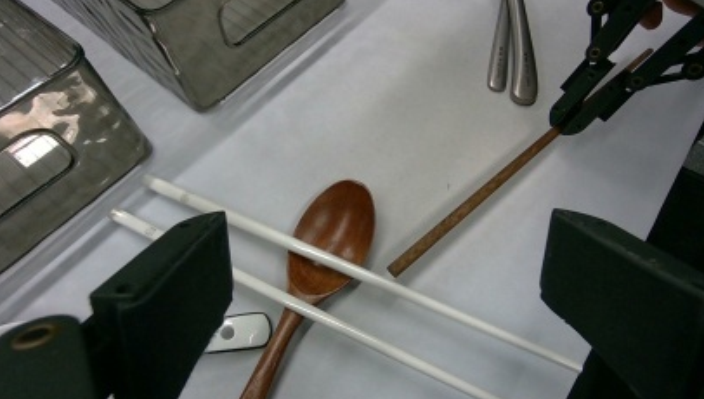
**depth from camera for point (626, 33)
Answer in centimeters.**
Around 18.7 centimeters.

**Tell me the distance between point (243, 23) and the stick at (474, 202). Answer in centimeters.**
Approximately 17.0 centimeters.

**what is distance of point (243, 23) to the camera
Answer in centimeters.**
Close to 22.3 centimeters.

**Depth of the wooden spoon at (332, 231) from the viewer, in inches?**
I'd say 7.7 inches.

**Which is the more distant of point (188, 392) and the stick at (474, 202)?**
It would be the stick at (474, 202).

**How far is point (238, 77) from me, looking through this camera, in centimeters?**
Around 24.7 centimeters.

